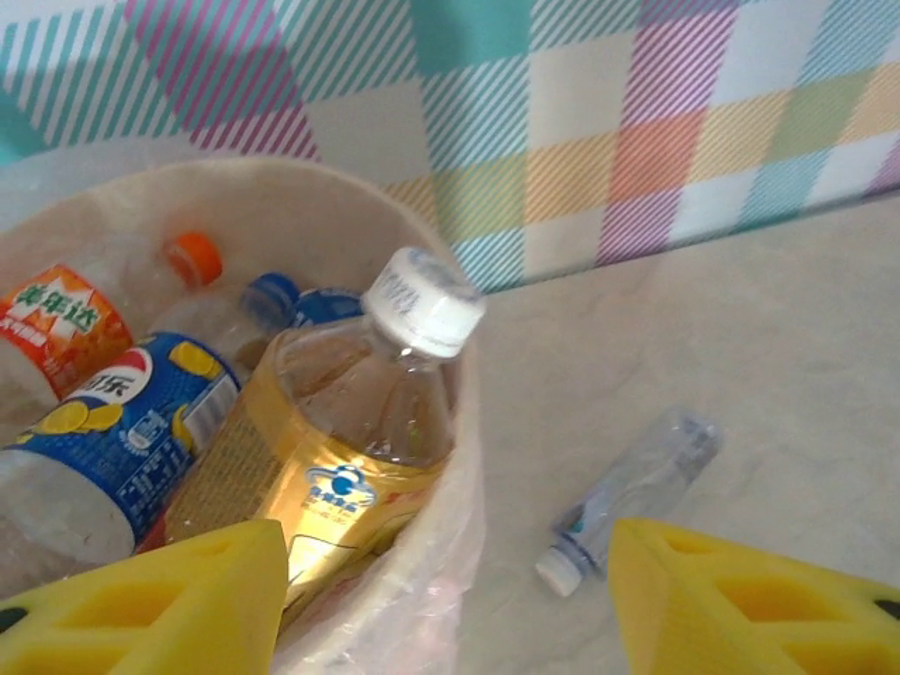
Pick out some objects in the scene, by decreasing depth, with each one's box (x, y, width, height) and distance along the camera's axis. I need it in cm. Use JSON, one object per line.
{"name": "clear empty plastic bottle", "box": [536, 408, 185, 188], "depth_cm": 42.1}
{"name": "white trash bin", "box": [0, 159, 484, 516], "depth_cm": 31.5}
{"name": "clear empty plastic bottle", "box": [0, 232, 221, 197], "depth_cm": 25.1}
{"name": "clear empty plastic bottle", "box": [0, 274, 298, 325], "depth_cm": 18.4}
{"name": "clear empty plastic bottle", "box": [167, 249, 318, 363], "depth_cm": 14.8}

